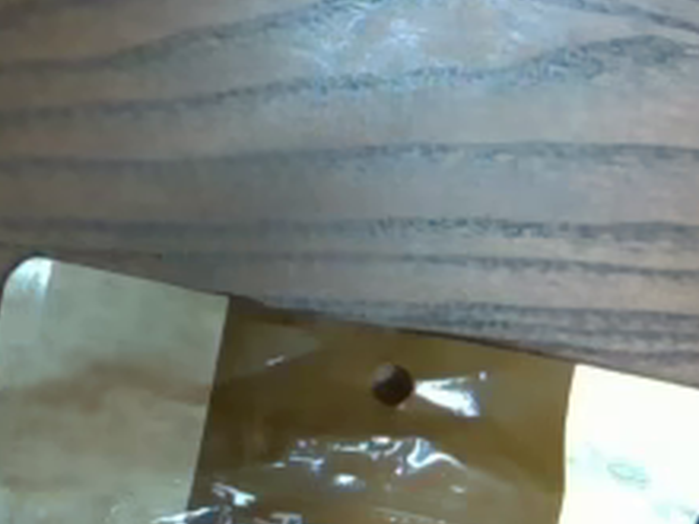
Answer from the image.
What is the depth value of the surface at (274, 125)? 19.7 cm
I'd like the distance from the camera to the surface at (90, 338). 19.8 cm
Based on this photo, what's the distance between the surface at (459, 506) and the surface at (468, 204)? 5.7 cm
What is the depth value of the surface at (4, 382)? 19.6 cm
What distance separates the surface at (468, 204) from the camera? 20.8 cm
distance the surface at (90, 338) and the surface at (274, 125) 5.5 cm
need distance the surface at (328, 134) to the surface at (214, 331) 4.4 cm
